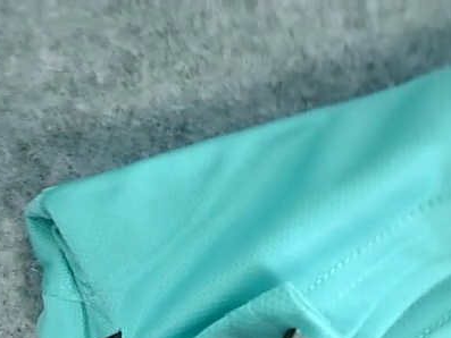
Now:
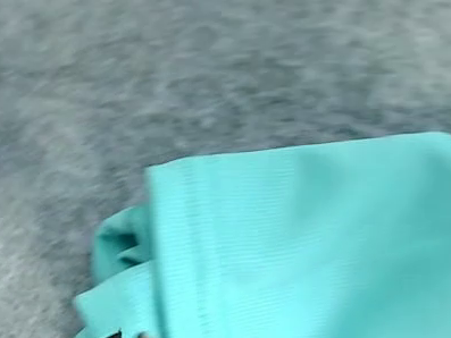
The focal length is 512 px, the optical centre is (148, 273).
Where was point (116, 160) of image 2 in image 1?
[24, 139]
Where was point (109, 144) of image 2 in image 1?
[13, 124]
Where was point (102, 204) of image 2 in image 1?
[25, 186]
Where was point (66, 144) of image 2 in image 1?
out of view
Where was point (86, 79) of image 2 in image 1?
out of view
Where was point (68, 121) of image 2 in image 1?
out of view
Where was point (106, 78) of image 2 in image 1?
out of view
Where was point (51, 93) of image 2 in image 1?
out of view
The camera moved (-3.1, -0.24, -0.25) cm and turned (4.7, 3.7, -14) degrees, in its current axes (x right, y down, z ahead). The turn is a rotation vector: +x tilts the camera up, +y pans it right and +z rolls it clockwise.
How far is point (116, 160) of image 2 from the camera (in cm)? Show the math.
Match in image 1: (24, 139)
Lens distortion: small
Corrected for the turn = (24, 139) rotated by (-4.7, -3.7, 14) degrees = (23, 151)
Parallax in x = 23 − 116 = -93 px
Pixels from centre = 23 − 148 = -125 px
Depth = (focal length × move right − pixels from centre × move ahead) ÷ parallax = (512 × (-3.1) − (-125) × (-0.25)) ÷ (-93) = (-1587.2 − 31.25) ÷ (-93) = -1618.45 ÷ (-93) = 17.4 cm
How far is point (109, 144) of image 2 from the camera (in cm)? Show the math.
Match in image 1: (13, 124)
Lens distortion: small
Corrected for the turn = (13, 124) rotated by (-4.7, -3.7, 14) degrees = (16, 134)
Parallax in x = 16 − 109 = -93 px
Pixels from centre = 16 − 148 = -132 px
Depth = (focal length × move right − pixels from centre × move ahead) ÷ parallax = (512 × (-3.1) − (-132) × (-0.25)) ÷ (-93) = (-1587.2 − 33) ÷ (-93) = -1620.2 ÷ (-93) = 17.4 cm
